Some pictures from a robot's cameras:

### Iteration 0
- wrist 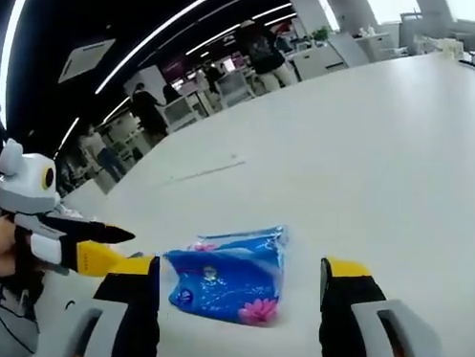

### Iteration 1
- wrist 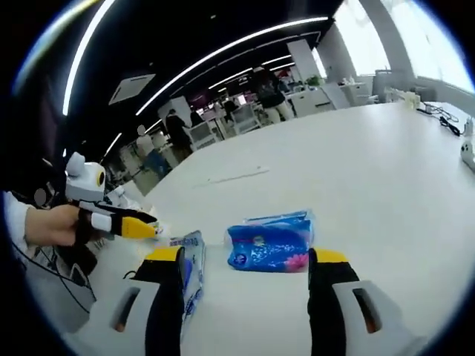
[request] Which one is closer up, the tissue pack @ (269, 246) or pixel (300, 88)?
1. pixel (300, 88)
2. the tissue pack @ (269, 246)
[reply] 2.
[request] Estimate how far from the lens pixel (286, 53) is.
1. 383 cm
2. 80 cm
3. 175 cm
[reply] 1.
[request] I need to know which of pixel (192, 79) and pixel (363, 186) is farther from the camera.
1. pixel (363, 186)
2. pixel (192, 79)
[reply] 2.
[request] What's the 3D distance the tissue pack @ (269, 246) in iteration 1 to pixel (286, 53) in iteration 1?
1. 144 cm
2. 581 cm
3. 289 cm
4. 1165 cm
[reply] 2.
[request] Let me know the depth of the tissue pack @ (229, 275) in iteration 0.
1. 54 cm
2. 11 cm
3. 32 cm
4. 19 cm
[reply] 4.
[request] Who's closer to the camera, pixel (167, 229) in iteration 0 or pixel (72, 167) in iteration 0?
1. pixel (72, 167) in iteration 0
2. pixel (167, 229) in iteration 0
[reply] 2.
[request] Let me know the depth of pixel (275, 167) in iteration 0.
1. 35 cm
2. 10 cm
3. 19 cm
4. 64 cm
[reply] 1.
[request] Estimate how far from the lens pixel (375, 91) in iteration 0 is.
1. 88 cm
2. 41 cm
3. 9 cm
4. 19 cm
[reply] 2.
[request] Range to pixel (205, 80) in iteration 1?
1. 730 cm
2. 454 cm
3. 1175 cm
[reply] 2.
